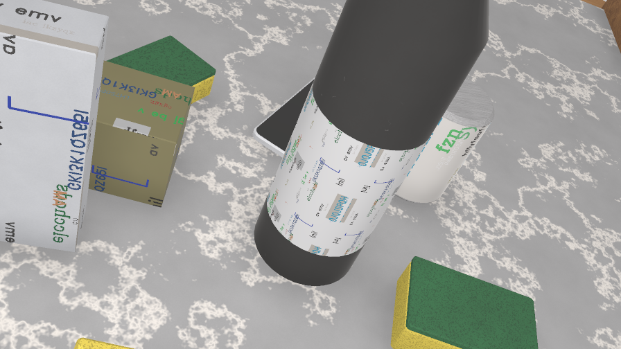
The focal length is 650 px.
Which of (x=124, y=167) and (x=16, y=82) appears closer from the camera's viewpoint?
(x=16, y=82)

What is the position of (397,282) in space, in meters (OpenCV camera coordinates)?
(0.073, 0.091, 0.542)

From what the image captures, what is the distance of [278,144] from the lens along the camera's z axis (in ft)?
1.992

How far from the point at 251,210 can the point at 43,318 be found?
18.8 cm

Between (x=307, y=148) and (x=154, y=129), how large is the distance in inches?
4.68

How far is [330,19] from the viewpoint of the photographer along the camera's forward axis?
0.813 m

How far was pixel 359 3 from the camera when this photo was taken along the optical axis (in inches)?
14.54

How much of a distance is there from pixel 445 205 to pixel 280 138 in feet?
0.576

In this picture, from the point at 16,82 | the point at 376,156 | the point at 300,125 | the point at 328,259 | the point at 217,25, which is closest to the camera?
the point at 16,82

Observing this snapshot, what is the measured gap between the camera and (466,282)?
1.710 ft

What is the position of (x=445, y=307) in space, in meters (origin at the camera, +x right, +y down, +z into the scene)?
(0.104, 0.102, 0.497)

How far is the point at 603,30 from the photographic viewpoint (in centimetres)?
106.7

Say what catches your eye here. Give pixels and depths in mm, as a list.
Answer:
- sponge (458, 311): 497 mm

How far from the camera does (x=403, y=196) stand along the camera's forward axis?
61.4cm

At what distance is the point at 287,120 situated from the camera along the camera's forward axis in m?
0.636

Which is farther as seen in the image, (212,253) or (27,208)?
(212,253)

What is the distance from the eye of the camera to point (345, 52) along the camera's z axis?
15.22 inches

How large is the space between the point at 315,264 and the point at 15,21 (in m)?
0.267
